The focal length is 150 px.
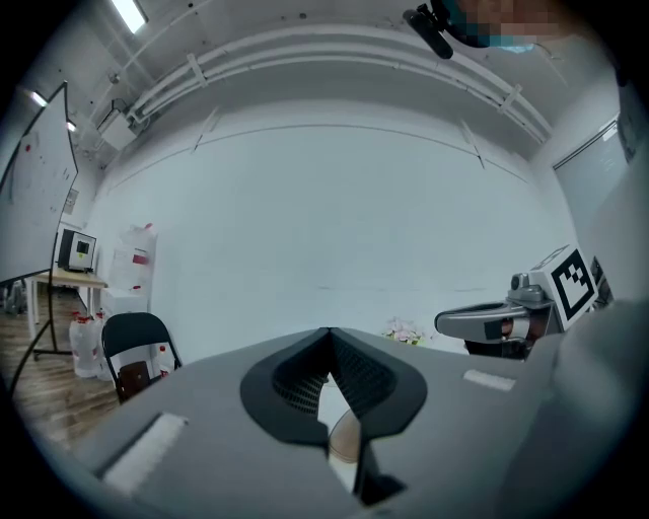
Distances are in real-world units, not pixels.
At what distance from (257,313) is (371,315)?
0.543 m

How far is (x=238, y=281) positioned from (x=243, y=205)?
1.394 ft

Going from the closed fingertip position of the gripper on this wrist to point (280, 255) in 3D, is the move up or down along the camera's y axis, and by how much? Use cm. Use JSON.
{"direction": "up", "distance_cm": 6.1}

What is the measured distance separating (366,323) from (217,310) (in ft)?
2.491

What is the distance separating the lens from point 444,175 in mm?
780

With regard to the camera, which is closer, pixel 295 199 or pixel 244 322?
pixel 244 322

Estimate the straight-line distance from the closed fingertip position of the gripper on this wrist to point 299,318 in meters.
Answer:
0.620

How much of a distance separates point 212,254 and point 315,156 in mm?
827

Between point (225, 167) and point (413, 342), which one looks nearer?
point (413, 342)

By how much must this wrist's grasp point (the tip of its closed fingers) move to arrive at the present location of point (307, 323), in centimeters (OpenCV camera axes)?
(-9.1, 25.1, 55.6)

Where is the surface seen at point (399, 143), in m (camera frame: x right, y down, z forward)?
(0.486, -0.763, 0.824)

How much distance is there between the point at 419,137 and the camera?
0.833m

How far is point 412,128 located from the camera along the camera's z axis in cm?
84.8

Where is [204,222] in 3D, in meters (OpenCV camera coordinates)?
(-0.740, -0.214, 0.777)

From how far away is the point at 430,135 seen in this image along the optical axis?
2.743 ft

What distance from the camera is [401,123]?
85.9cm

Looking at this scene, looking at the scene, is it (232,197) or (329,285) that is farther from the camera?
(232,197)

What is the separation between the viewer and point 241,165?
833mm

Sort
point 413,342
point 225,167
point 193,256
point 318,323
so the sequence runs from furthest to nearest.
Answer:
point 225,167 → point 193,256 → point 318,323 → point 413,342

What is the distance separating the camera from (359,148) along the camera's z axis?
0.821 meters

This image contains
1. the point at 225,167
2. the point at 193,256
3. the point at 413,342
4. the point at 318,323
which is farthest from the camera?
the point at 225,167

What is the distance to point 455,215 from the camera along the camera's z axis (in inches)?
28.97

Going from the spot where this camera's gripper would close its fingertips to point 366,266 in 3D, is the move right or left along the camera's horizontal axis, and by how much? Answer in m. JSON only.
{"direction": "right", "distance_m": 0.183}

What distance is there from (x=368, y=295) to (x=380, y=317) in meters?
0.120

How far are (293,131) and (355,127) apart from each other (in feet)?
1.394

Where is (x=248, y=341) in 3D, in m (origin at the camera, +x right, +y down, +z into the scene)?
(-0.380, 0.413, 0.654)

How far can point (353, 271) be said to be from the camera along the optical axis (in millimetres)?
705
